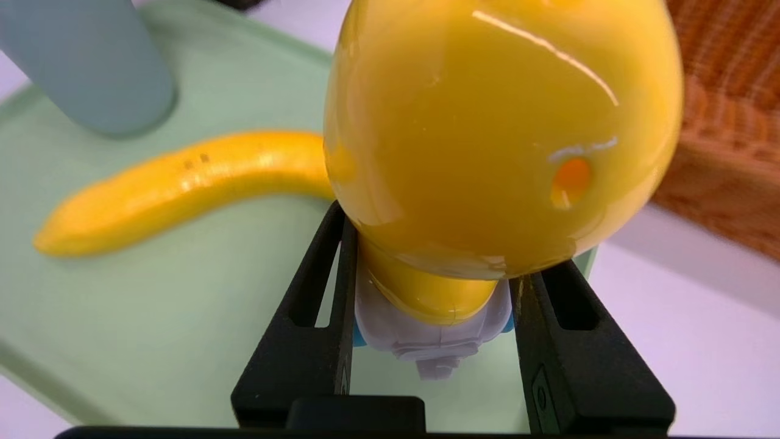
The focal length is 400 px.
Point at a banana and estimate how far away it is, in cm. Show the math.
Pixel: (245, 165)
Edge pixels: (169, 153), (184, 220)
Size in the image = sqrt((184 - 169)**2 + (220 - 153)**2) = 69 px
True size ~ 3.8 cm
Distance = focal length * true size / size in the image = 400 * 3.8 / 69 = 22.0 cm
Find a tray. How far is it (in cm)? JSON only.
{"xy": [134, 324], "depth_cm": 20.9}
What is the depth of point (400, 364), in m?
0.207
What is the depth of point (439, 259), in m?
0.081
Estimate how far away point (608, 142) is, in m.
0.063
